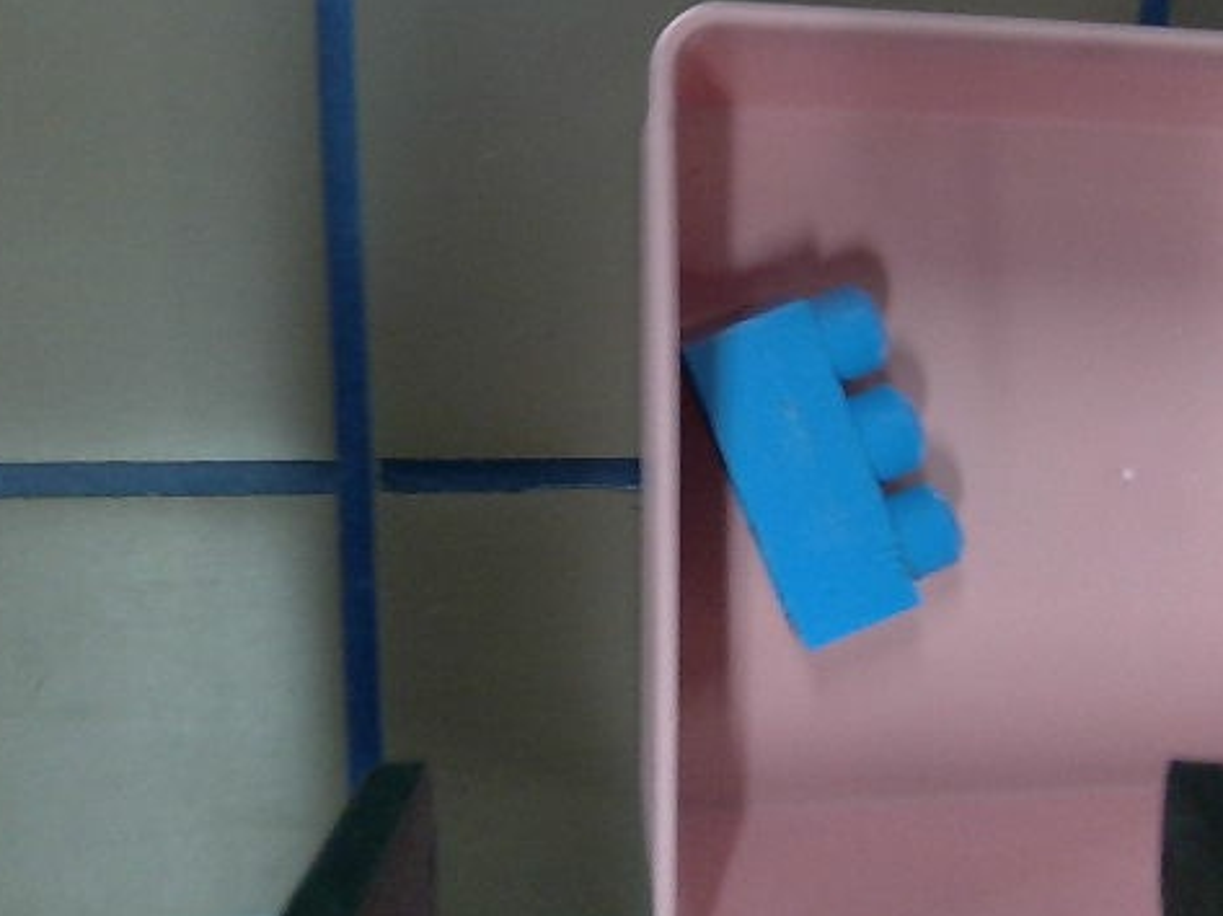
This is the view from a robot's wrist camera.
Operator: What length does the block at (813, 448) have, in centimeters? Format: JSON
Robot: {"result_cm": 9.3}
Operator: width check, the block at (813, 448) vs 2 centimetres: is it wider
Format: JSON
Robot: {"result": true}
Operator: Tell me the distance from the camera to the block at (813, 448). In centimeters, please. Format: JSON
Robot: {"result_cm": 33.2}
